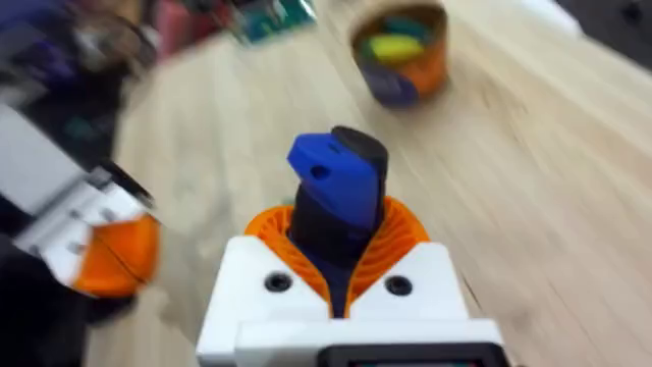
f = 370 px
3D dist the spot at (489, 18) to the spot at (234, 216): 519 mm.
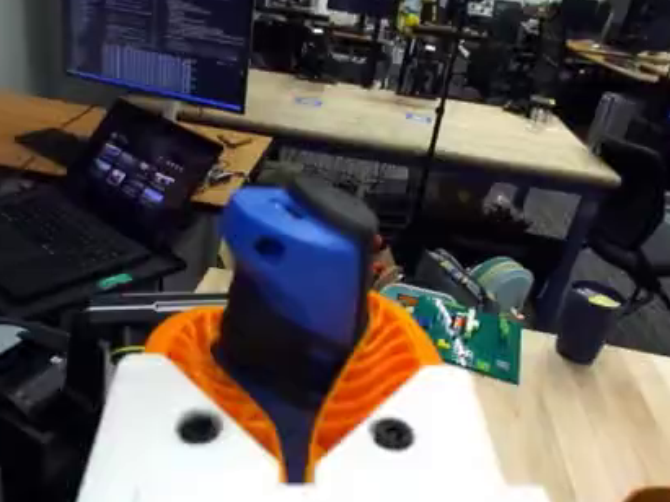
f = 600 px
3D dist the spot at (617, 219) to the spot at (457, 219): 586 mm.
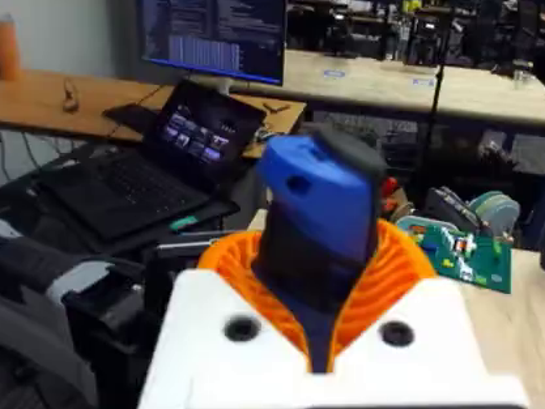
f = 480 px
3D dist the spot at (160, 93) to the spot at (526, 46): 4323 mm.
